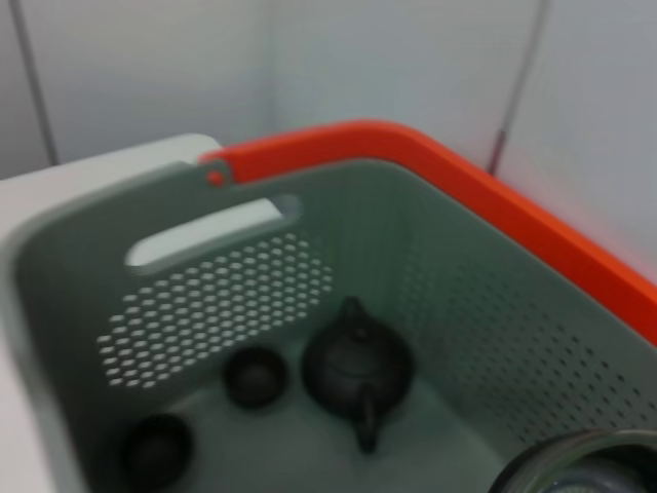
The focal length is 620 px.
Query: Work out how far the spot at pixel [345, 385] is from the camera's viewpoint.
Result: 42.9cm
Query: Distance, the spot at pixel [131, 70] to the spot at pixel [549, 372]?
Result: 55.5cm
Query: How far away from the viewer does the spot at pixel [550, 174] sit?
Result: 35.9cm
